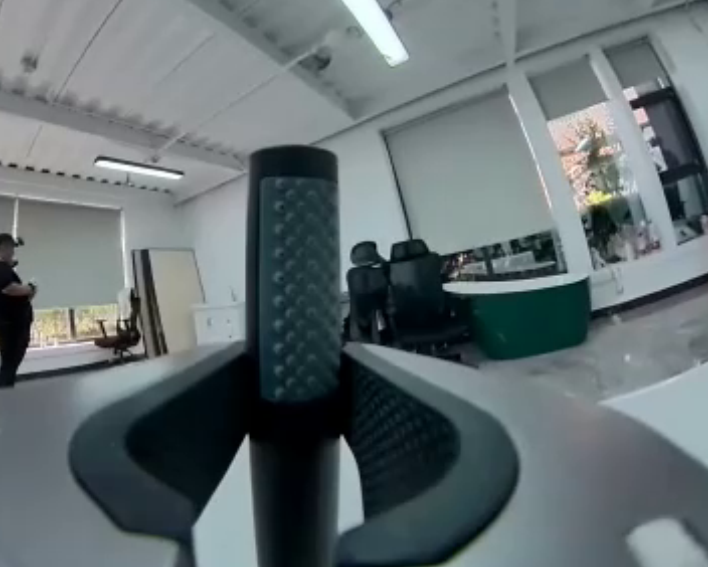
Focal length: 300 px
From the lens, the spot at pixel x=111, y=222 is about 3.843m away.
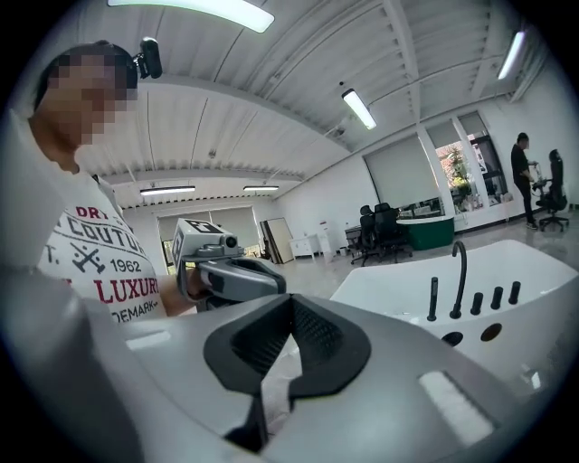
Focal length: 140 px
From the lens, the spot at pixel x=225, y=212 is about 4.598m away.
